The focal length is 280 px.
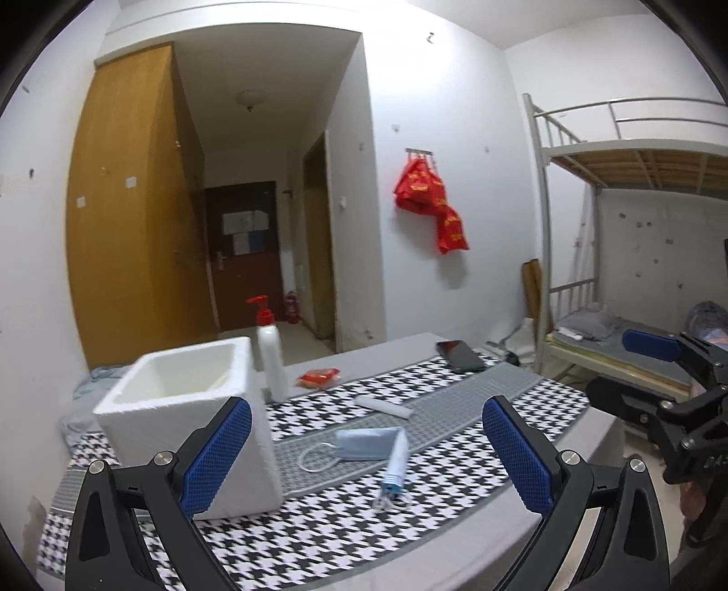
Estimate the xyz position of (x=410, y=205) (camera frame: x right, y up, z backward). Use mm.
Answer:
(249, 628, -1492)

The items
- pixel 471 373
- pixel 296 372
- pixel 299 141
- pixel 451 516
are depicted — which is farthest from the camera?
pixel 299 141

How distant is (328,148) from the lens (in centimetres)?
201.3

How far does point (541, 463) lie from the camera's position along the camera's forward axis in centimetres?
6.4

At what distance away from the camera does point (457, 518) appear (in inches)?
9.08

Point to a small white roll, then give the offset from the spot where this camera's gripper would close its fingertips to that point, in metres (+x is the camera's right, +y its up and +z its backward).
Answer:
(385, 406), offset (0.032, -0.116, -0.324)

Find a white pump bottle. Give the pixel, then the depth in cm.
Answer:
[271,355], 47.2 cm

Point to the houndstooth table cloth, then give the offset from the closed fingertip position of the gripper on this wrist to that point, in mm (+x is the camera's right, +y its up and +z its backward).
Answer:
(319, 523), offset (-51, -190, -110)

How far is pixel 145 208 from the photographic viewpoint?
1039 mm

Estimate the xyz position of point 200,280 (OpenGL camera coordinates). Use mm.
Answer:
(-1849, 398, -2720)

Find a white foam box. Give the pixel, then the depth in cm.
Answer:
[182,409], 19.6 cm

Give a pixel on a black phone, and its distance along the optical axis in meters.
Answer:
[460,356], 0.622 meters

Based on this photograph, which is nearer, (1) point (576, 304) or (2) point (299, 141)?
(1) point (576, 304)

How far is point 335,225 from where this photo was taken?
2.127 meters

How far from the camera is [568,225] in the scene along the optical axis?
1823 mm

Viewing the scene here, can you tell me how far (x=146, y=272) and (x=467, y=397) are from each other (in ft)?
4.966

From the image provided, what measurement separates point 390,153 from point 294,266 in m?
2.673

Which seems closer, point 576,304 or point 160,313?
point 160,313

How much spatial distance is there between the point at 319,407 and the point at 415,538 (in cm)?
30.2

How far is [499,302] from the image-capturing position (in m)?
2.056

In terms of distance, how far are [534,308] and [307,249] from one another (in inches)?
93.90

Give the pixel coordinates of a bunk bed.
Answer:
[644,164]

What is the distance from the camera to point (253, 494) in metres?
0.237
